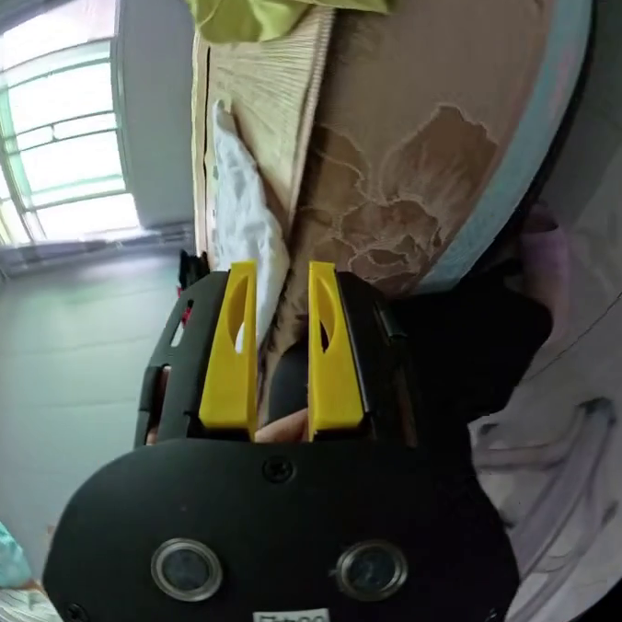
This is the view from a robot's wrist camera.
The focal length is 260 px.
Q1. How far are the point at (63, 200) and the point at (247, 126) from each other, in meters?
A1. Roughly 3.465 m in a straight line.

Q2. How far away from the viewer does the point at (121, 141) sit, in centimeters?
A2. Estimated at 184.6 cm.

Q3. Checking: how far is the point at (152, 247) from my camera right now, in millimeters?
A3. It's about 2998 mm away.

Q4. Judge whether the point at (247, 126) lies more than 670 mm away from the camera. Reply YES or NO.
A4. NO.

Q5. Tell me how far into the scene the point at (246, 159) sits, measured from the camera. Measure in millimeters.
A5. About 324 mm.

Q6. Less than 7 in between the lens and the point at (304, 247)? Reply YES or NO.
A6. NO.

